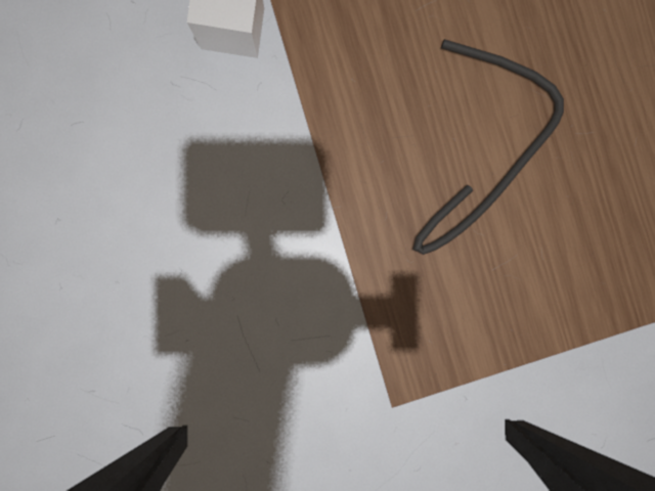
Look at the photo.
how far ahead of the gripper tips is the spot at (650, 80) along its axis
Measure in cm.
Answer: 14.9 centimetres from the fingertips.
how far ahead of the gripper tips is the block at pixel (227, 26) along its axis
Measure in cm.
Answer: 11.2 centimetres from the fingertips.
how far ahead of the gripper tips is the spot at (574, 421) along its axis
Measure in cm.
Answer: 14.9 centimetres from the fingertips.
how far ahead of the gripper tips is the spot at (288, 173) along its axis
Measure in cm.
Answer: 14.4 centimetres from the fingertips.
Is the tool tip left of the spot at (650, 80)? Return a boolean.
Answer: true
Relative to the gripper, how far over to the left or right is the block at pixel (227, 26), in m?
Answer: Should be 0.059 metres left.
